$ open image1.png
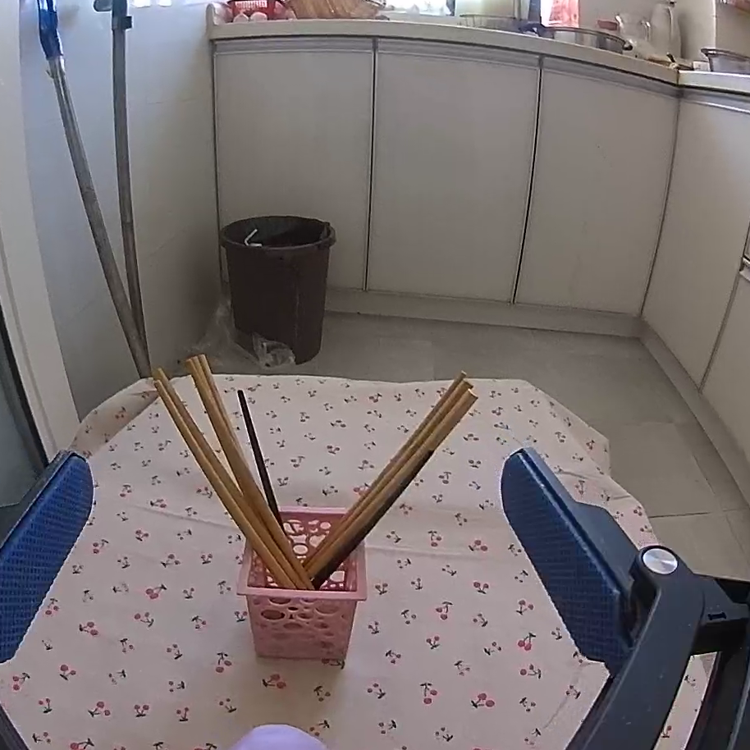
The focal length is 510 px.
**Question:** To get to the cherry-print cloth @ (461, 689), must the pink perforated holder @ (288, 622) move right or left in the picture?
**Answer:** right

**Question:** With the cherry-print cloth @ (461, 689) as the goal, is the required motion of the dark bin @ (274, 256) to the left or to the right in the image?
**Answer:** right

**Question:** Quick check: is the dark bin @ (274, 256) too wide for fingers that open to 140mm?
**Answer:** yes

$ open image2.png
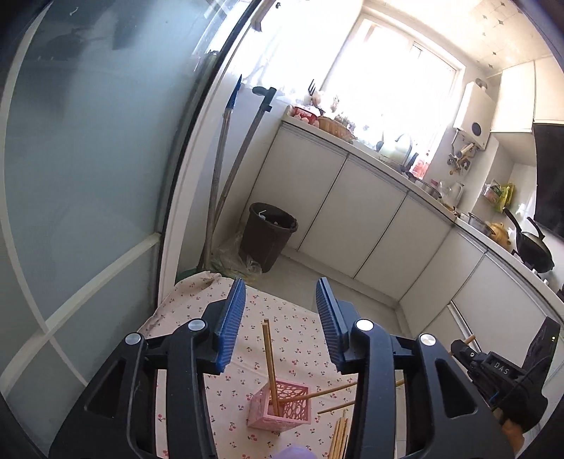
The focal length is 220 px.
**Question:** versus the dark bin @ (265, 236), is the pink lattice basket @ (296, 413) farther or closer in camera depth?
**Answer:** closer

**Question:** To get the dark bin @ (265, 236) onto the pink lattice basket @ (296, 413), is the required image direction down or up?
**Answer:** down

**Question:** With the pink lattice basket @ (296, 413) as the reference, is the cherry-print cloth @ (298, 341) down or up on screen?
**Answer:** up

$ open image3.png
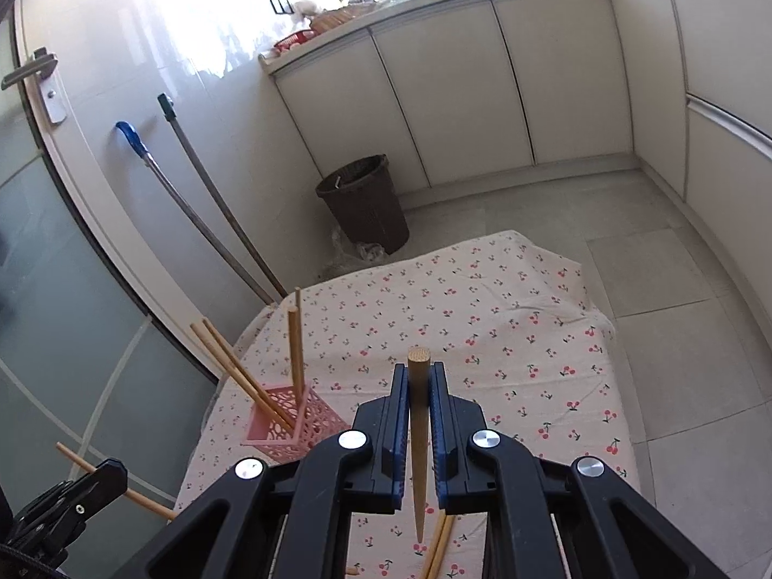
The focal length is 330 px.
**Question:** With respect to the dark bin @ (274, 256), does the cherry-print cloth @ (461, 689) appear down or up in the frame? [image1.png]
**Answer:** down

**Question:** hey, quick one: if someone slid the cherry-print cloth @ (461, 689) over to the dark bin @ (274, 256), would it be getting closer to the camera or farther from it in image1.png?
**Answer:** farther

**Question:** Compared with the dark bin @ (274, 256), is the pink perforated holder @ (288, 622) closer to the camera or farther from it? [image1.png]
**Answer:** closer

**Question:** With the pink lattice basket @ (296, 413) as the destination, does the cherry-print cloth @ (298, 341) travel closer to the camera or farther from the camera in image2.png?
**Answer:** closer

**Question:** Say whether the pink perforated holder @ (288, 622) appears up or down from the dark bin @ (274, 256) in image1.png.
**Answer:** down

